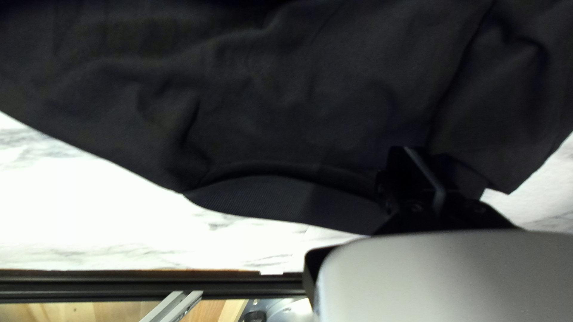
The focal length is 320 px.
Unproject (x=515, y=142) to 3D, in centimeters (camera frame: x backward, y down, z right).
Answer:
(-18.3, -1.1, 13.7)

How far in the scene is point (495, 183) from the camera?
0.203 meters

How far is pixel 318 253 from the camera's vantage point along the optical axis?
99mm

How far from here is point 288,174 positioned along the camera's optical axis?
196 mm

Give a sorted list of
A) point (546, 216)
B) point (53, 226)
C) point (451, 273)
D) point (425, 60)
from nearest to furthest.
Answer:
point (451, 273) < point (546, 216) < point (425, 60) < point (53, 226)

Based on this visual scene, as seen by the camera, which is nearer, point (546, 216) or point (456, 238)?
point (456, 238)

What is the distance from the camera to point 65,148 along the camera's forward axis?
0.178 meters

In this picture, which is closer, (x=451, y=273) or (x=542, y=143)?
(x=451, y=273)

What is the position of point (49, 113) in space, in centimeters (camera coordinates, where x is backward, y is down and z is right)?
(-13.6, -2.1, -10.0)

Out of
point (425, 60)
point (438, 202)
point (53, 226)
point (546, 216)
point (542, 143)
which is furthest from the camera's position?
point (53, 226)

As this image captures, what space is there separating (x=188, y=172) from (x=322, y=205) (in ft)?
0.294

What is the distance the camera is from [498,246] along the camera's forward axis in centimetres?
7.4

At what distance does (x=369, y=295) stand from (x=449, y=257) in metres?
0.022

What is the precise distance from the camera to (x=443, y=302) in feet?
0.202

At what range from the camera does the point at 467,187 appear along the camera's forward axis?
0.426ft

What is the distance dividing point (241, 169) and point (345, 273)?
0.122m

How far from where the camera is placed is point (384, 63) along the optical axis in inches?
6.04

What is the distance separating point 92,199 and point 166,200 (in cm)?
4.6

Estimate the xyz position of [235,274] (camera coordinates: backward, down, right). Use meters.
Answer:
(-0.307, 0.110, -0.044)

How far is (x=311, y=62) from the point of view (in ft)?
0.496

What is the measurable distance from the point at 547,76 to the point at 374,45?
0.096 meters

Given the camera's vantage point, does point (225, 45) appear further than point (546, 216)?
Yes

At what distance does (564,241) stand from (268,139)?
0.424ft
